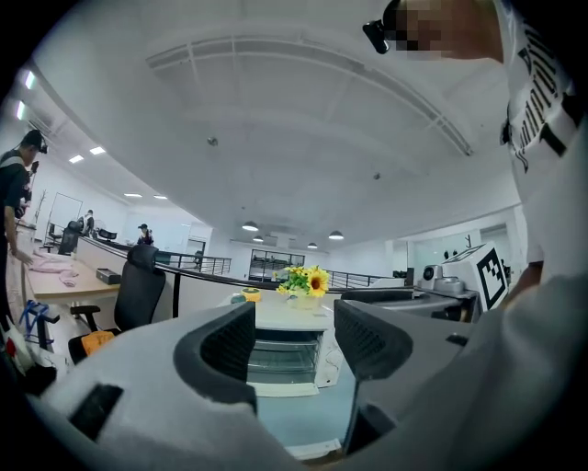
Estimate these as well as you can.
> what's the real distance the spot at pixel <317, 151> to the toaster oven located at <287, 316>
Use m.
3.11
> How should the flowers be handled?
Gently, by their container, without crushing petals.
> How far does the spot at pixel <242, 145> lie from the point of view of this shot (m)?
2.66
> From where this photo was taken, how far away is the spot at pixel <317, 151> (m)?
2.70
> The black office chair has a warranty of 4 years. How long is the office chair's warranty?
The office chair's warranty is 4 years.
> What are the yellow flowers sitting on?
The yellow flowers are on top of the white oven-like appliance.
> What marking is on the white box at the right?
It has a black and white square marker pattern printed on it.
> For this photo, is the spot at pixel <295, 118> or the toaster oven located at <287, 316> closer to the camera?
toaster oven located at <287, 316>
